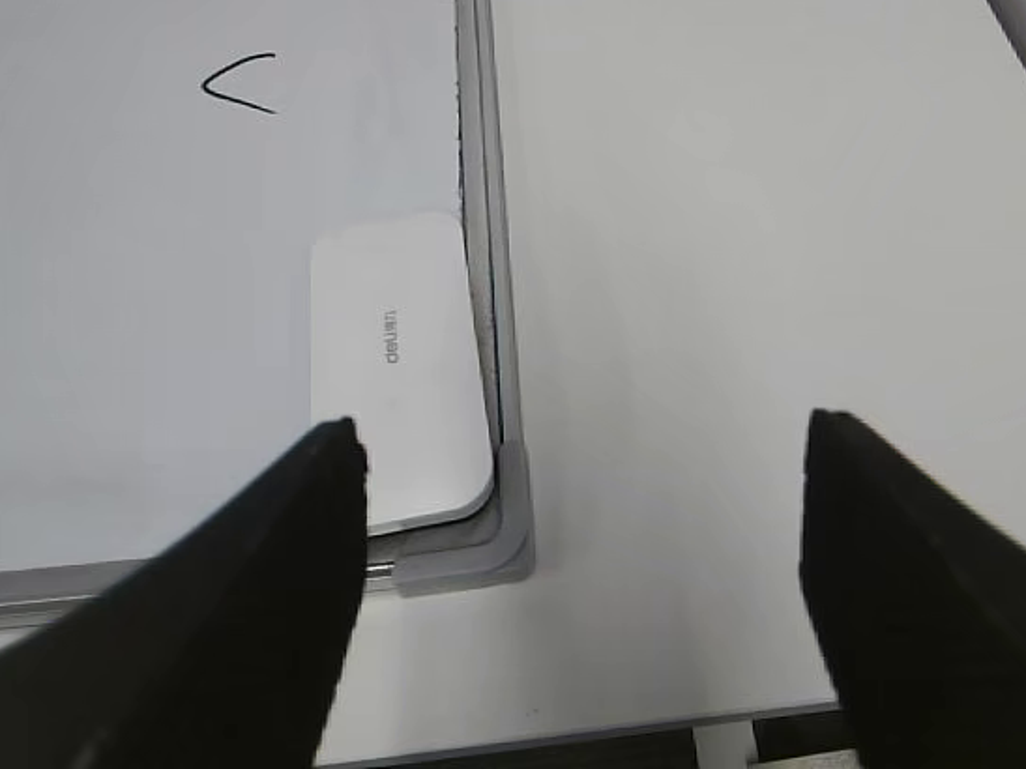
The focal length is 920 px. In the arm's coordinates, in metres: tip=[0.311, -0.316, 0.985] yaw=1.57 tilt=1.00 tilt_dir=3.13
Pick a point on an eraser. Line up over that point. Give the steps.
Eraser: at (401, 367)
Spot straight below the gripper: (562, 716)
Gap right in the picture ~ -0.061 m
Gap up in the picture ~ 0.119 m
Picture right, in the arm's axes = (cos(yaw), sin(yaw)) = (cos(1.57), sin(1.57)) = (0.001, 1.000)
Picture up, in the arm's axes = (-sin(yaw), cos(yaw)) = (-1.000, 0.001)
Move = gap right * picture right + gap up * picture up = -0.061 * (0.001, 1.000) + 0.119 * (-1.000, 0.001) = (-0.119, -0.061) m
Goal = tip + move = (0.311, -0.316) + (-0.119, -0.061) = (0.192, -0.377) m
Distance to move = sqrt((-0.119)**2 + (-0.061)**2) = 0.134 m
Already lined up (within 0.02 m)? 0.134 >= 0.02, so no
